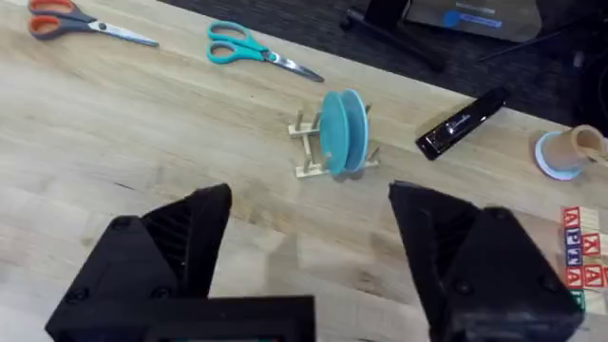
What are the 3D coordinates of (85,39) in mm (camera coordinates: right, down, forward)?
(-357, -203, 556)

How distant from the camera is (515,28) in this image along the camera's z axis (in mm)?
1705

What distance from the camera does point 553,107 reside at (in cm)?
167.7

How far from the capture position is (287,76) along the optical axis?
57.5 centimetres

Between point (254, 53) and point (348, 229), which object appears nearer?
point (348, 229)

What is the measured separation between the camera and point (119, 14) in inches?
22.71

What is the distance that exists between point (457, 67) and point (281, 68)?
54.90 inches

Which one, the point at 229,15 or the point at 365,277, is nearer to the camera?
the point at 365,277

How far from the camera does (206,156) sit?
51.6cm

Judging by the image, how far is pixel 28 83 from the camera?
52.2 centimetres

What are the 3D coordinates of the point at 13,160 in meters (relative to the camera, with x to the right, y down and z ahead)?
(-0.411, -0.008, 0.484)

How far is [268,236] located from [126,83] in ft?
1.065

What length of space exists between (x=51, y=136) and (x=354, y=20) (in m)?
1.431

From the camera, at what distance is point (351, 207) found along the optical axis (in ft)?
1.693

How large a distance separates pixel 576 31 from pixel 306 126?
2053 millimetres

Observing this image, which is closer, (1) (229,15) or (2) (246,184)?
(2) (246,184)

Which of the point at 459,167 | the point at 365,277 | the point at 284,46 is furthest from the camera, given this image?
the point at 284,46

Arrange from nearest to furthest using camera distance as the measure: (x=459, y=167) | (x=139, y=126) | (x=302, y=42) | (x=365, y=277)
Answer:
(x=365, y=277), (x=139, y=126), (x=459, y=167), (x=302, y=42)

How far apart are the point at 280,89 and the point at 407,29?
1401mm

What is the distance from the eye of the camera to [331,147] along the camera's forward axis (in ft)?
1.586

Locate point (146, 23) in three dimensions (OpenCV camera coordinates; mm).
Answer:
(-268, -237, 577)

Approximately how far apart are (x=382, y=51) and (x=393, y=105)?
3.953ft

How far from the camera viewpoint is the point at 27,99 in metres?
0.514
